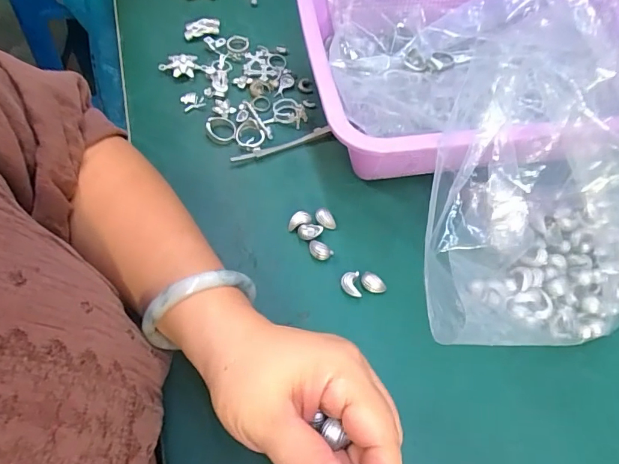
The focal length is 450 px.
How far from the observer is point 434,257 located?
0.306 m

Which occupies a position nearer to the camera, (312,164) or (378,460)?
(378,460)

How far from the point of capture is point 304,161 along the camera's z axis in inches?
15.69

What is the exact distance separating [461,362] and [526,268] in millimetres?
86

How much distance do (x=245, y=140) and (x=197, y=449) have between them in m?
0.252

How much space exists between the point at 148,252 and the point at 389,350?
0.177 metres

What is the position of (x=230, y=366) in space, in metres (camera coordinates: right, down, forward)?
(-0.038, 0.064, 0.214)

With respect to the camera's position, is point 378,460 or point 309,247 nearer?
point 378,460

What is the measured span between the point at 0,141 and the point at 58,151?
3.7 cm

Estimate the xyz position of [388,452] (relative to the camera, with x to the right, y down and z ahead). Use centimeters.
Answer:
(3.4, 9.6, 19.3)

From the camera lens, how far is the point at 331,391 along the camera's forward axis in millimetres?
202

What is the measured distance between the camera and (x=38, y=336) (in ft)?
0.583

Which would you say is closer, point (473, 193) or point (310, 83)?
point (473, 193)

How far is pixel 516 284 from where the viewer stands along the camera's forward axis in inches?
12.87

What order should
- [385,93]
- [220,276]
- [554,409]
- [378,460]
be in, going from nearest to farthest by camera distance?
1. [378,460]
2. [220,276]
3. [554,409]
4. [385,93]

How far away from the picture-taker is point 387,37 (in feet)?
1.428

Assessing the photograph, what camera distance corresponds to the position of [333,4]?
0.420m

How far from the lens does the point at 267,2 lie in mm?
506

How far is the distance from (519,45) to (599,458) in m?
0.335

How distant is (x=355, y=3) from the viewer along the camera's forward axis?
16.67 inches

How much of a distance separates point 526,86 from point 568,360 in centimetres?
22.9

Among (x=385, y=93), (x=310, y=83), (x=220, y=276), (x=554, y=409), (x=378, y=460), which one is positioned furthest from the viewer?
(x=310, y=83)

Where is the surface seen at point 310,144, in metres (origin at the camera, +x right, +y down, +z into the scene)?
(0.001, -0.079, 0.404)
